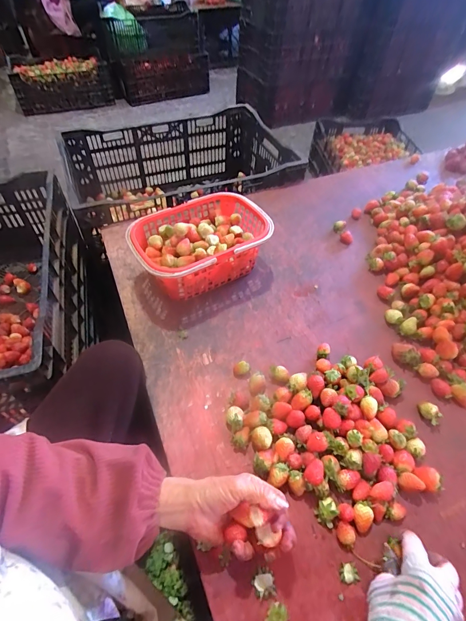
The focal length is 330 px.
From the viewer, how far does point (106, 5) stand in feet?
5.517

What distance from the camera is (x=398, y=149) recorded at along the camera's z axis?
1.432 metres

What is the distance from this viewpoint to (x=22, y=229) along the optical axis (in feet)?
2.845

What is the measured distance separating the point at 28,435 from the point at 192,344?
26.2cm

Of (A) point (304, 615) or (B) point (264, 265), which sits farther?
(B) point (264, 265)

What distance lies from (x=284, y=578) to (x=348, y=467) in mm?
142

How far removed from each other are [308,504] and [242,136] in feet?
3.370

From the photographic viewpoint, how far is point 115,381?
1.579 ft

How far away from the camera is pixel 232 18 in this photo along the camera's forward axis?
2.203 m

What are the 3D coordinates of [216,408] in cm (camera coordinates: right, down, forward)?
(-2.5, 14.3, 48.2)

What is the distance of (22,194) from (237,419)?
76.7 centimetres

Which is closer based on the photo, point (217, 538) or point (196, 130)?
point (217, 538)

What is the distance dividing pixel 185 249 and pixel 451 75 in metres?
2.342

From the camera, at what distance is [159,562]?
0.592 metres

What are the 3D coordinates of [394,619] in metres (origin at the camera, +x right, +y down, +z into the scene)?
(0.135, 0.258, 0.279)

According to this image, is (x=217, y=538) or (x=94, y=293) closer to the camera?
(x=217, y=538)

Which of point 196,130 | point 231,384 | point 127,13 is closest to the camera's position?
point 231,384

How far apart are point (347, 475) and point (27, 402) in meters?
0.489

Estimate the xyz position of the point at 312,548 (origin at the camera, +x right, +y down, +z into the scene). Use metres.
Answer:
(0.091, 0.273, 0.381)

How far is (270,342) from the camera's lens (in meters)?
0.553

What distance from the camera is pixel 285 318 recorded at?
0.580m

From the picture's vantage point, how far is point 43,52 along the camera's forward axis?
2.082 m

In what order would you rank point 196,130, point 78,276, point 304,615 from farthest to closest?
point 196,130 → point 78,276 → point 304,615
